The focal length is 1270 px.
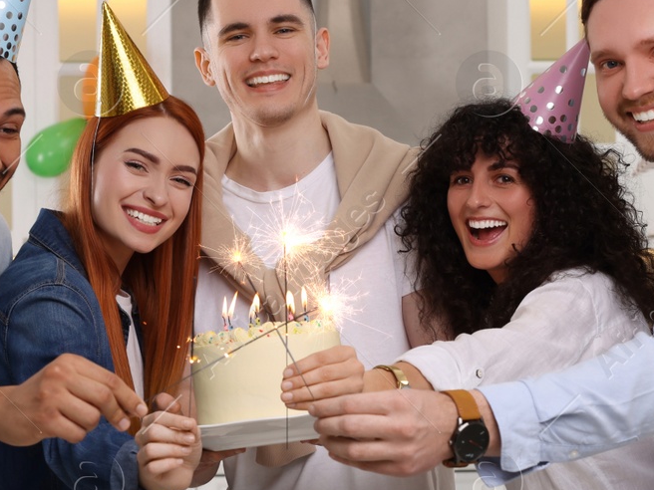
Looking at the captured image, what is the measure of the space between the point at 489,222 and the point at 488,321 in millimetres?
138

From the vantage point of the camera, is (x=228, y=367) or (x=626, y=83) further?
(x=626, y=83)

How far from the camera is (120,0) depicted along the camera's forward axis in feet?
12.6

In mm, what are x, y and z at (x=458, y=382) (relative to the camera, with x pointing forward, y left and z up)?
(1445, -149, -157)

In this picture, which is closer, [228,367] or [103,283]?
[228,367]

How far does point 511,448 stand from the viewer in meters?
1.31

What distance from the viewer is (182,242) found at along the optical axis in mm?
1630

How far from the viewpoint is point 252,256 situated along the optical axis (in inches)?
71.5

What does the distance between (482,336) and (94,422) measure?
1.86ft

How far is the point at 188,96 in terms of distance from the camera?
166 inches

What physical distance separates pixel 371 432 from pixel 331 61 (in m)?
2.85

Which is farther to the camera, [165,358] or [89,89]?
[89,89]

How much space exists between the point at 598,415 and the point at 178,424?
1.42 ft

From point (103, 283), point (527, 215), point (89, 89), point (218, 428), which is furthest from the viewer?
point (89, 89)

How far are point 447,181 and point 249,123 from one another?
0.32 metres

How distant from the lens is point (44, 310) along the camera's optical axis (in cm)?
140

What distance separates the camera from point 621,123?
155 centimetres

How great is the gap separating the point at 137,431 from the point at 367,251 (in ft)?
2.28

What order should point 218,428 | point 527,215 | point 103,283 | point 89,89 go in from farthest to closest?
point 89,89
point 527,215
point 103,283
point 218,428

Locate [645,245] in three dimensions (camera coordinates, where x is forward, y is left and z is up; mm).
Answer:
(1902, -473, -1)

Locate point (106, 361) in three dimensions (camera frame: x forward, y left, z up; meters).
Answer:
(1.41, 0.25, -0.13)

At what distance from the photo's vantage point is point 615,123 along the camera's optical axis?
1585 mm

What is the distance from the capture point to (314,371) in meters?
1.31
